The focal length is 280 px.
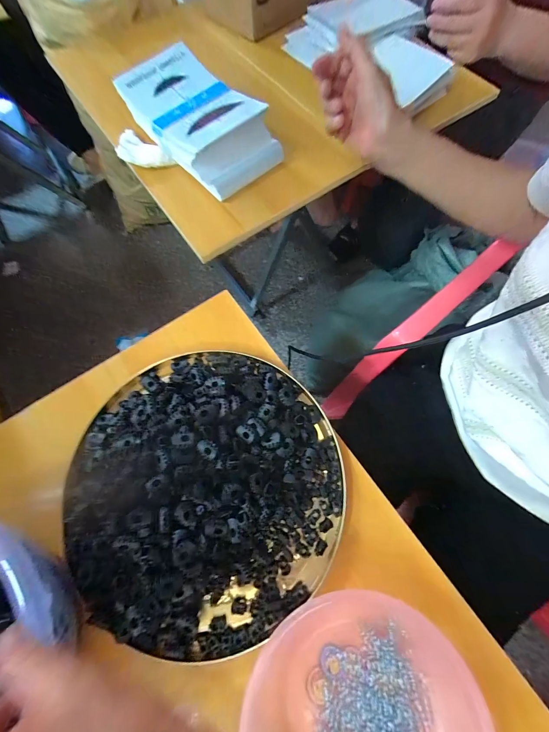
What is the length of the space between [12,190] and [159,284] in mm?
684

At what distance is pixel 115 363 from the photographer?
0.354 metres

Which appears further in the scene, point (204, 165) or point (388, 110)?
point (204, 165)

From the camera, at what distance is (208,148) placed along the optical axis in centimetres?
34.6

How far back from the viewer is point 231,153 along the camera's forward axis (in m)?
0.361

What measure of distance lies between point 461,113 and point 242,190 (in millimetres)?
409

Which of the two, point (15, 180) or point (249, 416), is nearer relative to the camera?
point (249, 416)

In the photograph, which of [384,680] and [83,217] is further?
[83,217]

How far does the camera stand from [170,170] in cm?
42.1

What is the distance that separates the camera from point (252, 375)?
0.329 m

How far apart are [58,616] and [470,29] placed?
953 mm

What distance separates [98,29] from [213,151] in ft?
1.517

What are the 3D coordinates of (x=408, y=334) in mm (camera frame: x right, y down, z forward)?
(188, -45, 391)

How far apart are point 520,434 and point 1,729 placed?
38.9 cm

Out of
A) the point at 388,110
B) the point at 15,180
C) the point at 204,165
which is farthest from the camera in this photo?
the point at 15,180

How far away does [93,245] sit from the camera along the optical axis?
1.248 meters

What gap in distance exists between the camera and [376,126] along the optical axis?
12.53 inches

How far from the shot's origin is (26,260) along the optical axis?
3.599ft

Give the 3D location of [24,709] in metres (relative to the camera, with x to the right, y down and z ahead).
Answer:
(-0.112, 0.154, 0.125)

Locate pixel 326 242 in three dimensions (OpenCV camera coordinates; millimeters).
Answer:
(188, -444, 1003)

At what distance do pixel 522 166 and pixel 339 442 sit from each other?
886mm

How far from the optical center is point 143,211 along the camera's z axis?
1003 millimetres

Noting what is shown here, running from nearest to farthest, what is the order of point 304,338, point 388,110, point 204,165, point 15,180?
point 388,110 → point 204,165 → point 304,338 → point 15,180
